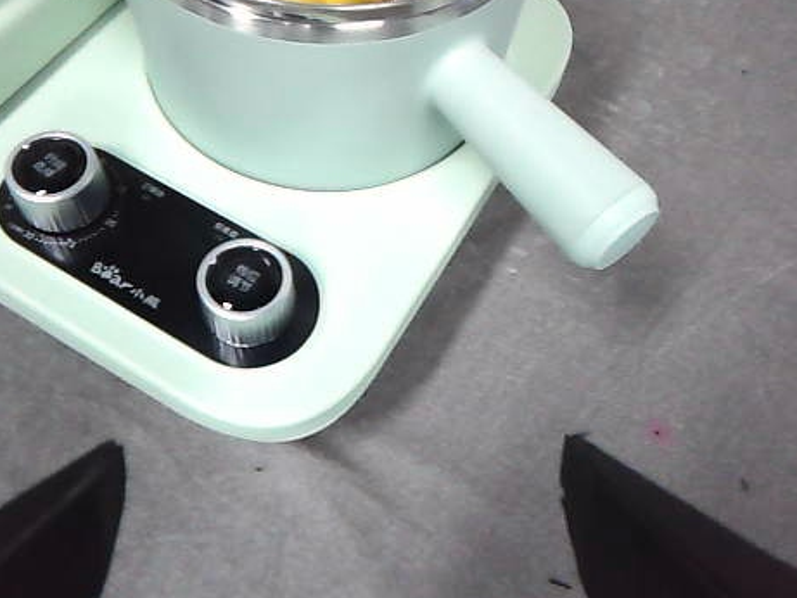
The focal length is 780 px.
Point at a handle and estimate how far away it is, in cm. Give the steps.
Location: (593, 206)
Edges: (445, 57), (633, 246)
Size in the image = sqrt((633 - 445)**2 + (246 - 57)**2) = 267 px
Actual size ~ 8.6 cm
Distance from the camera = focal length * actual size / size in the image = 780 * 8.6 / 267 = 25.1 cm
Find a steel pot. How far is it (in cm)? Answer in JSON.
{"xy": [298, 94], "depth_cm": 26.0}
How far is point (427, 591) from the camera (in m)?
0.289
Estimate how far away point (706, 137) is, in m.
0.401
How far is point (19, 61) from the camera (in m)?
0.318
